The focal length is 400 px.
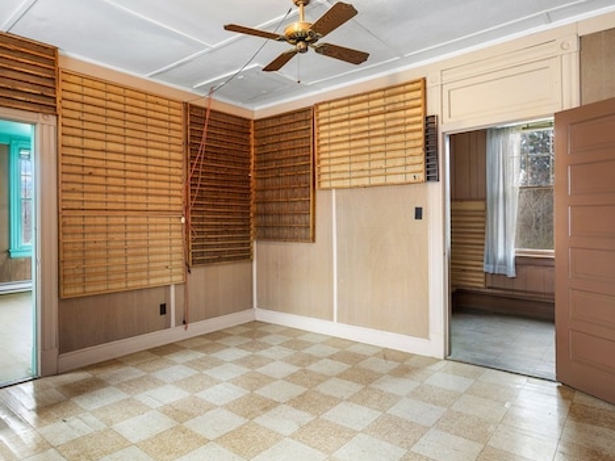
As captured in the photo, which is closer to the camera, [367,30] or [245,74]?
[367,30]

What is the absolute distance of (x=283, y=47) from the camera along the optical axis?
3677 millimetres

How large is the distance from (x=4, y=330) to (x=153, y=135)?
327 centimetres

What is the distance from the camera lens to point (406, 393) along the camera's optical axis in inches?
130

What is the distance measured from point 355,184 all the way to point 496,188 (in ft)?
8.17

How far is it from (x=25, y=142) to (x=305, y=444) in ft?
26.1

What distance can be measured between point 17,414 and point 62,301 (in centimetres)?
110

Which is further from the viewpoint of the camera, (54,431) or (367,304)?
(367,304)

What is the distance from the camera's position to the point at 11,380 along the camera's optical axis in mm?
3492

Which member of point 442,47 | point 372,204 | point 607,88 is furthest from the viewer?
point 372,204

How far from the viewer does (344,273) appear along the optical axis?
15.8ft

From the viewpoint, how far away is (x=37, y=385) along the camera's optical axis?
11.1ft

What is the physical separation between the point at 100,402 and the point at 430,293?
310cm

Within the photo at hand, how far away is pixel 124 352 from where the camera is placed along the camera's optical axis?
4.16 m

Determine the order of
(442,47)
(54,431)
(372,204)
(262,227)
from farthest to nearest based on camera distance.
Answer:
(262,227) → (372,204) → (442,47) → (54,431)

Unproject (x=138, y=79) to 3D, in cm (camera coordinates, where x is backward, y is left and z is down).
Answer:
(-427, 182, -163)

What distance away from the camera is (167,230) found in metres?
4.54

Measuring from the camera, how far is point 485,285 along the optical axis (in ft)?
19.9

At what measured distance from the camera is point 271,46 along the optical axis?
11.9ft

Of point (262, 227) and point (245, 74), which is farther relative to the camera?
point (262, 227)

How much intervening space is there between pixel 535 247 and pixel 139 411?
5.44 metres

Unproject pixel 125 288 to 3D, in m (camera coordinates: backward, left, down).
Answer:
(-4.15, 1.89, 0.60)

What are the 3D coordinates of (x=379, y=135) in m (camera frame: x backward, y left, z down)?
(-4.42, -0.78, -1.04)
